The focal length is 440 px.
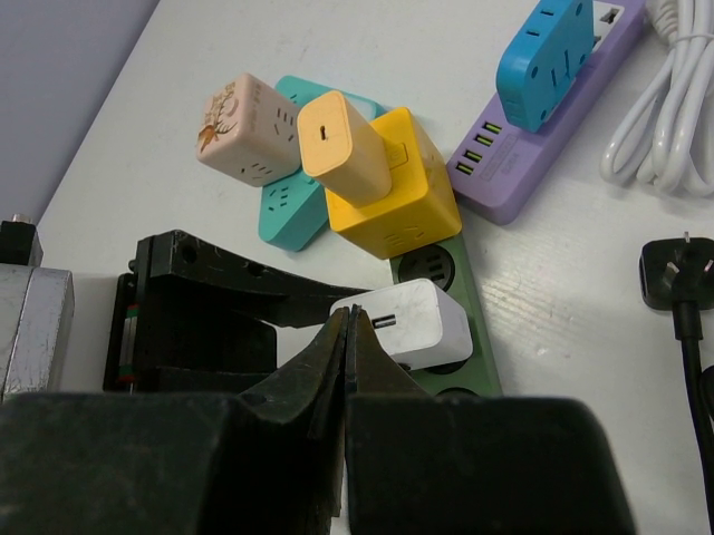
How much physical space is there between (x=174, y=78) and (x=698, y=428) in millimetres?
575

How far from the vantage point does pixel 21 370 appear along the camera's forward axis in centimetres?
11.6

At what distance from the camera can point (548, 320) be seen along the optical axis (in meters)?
0.263

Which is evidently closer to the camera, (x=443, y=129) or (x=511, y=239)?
(x=511, y=239)

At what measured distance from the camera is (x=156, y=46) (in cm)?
55.2

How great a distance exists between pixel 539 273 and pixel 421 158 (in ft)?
0.361

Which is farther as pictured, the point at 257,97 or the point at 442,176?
the point at 257,97

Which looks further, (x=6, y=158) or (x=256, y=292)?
(x=6, y=158)

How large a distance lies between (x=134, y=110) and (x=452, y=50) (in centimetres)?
40.2

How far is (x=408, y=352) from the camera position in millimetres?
195

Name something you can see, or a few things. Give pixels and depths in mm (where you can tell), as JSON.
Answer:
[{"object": "green power strip", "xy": [471, 314]}, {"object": "yellow cube adapter", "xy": [407, 195], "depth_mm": 224}, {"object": "loose black plug", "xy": [673, 268], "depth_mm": 221}, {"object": "white plug", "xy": [415, 323], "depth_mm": 194}]

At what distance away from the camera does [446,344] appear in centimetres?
19.3

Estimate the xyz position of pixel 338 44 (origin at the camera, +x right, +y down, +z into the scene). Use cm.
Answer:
(-2.5, -20.4, 40.3)

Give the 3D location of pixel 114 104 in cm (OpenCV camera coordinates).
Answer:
(-32.6, -20.9, 56.2)

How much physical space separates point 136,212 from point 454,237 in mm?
371

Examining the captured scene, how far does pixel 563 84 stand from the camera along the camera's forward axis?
248mm

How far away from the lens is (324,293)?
0.218 metres

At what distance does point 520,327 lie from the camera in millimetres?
269
